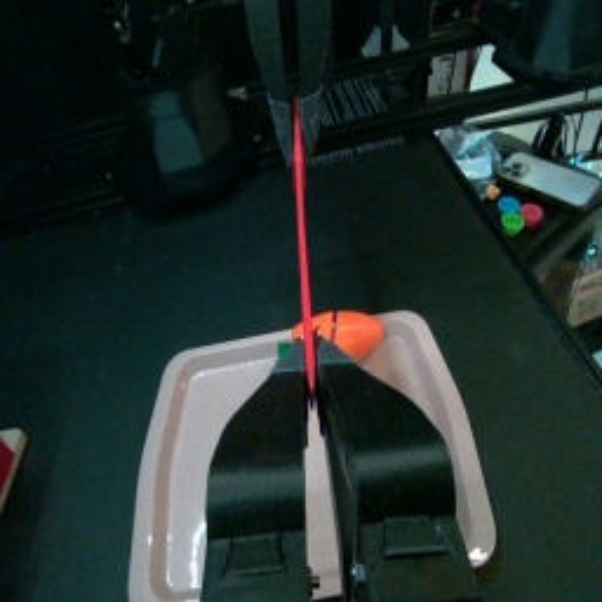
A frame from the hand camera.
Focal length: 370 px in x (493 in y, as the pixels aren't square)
In this image, the depth of the spot at pixel (513, 443) is roughly 25.1 centimetres.
The distance of the spot at pixel (483, 440) from the spot at pixel (320, 179) is about 29.8 centimetres.
The camera's distance to the spot at pixel (487, 318) comes out to 31.2 centimetres.
Comparing the spot at pixel (55, 257) and the spot at pixel (483, 440), the smaller distance from the camera belongs to the spot at pixel (483, 440).
Of the spot at pixel (570, 226) and the spot at pixel (320, 179), the more distant from the viewpoint is the spot at pixel (570, 226).
In camera coordinates, the spot at pixel (530, 168) has a depth of 79.8 centimetres.
